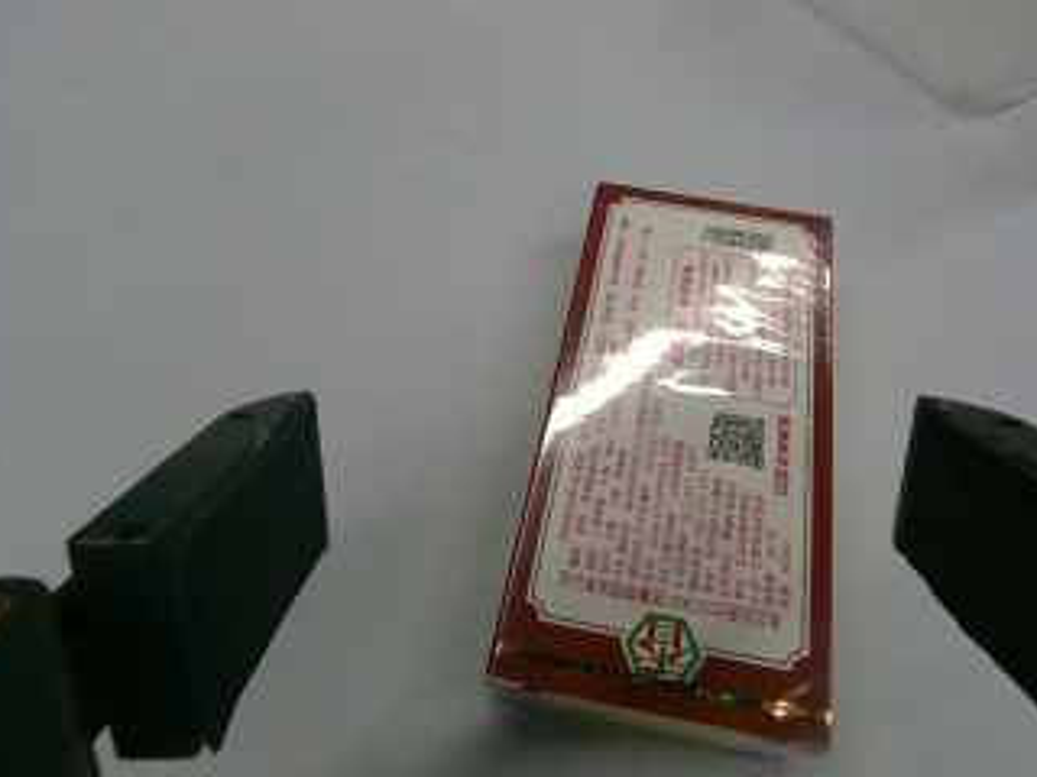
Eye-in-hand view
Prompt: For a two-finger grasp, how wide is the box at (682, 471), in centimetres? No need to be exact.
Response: It's about 6cm across.

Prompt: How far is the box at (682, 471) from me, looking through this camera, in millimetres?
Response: The box at (682, 471) sits about 136mm away.

